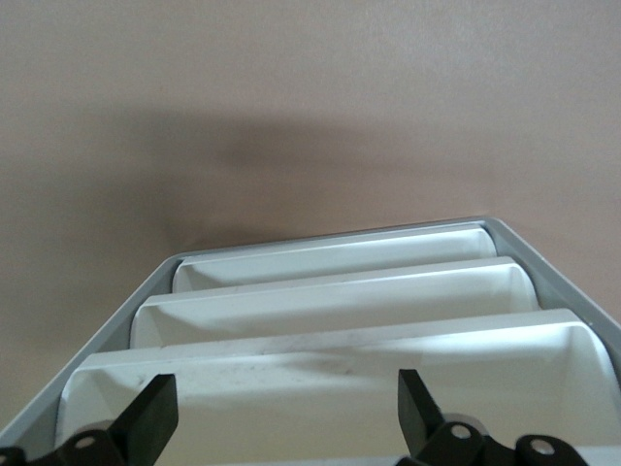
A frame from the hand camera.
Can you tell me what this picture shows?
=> Two dark gripper fingers reach toward a grey-framed plastic unit with white tray-like compartments, against a plain beige background.
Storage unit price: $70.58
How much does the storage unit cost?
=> The storage unit costs $70.58.
Which is nearer in depth, point (85, 91) or the stacked tray fronts near (330, 301)?
=> The stacked tray fronts near (330, 301).
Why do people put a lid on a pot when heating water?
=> A lid keeps the heat in, so the water boils sooner.
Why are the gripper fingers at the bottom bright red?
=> They're black, not red.
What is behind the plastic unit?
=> A plain beige surface with a soft shadow on it.
